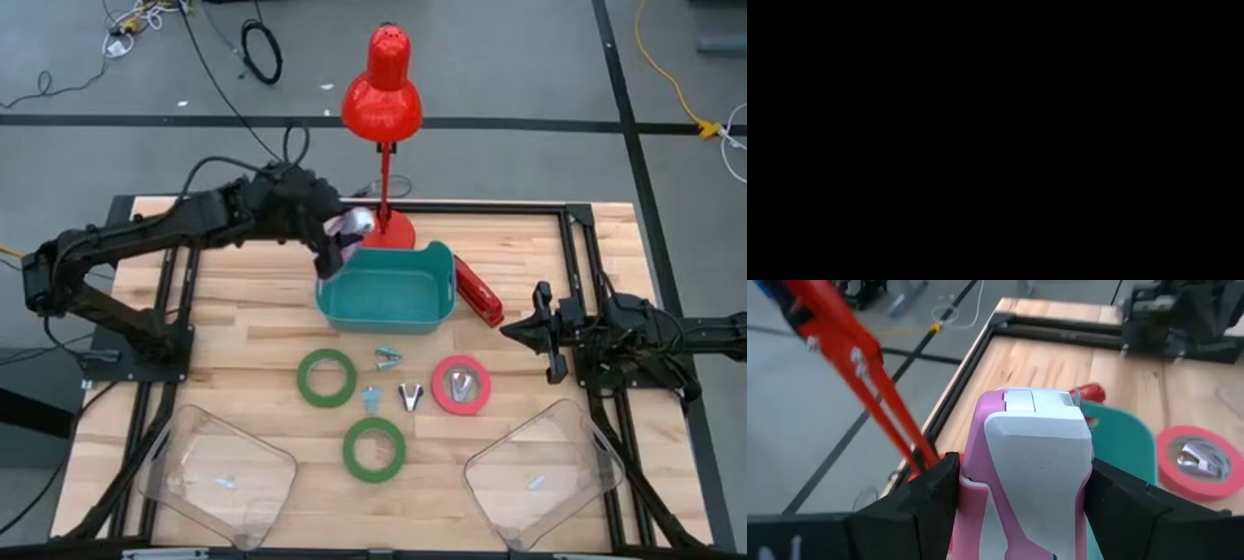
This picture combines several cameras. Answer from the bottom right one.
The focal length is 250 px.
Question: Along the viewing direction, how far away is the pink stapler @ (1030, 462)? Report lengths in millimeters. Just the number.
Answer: 83

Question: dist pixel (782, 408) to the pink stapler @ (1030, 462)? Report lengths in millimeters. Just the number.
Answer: 2377

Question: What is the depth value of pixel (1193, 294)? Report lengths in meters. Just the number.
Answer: 0.303

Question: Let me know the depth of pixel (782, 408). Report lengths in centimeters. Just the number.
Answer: 183.9

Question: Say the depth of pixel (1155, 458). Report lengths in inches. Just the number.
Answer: 11.0

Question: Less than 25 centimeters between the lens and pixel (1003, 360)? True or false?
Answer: false

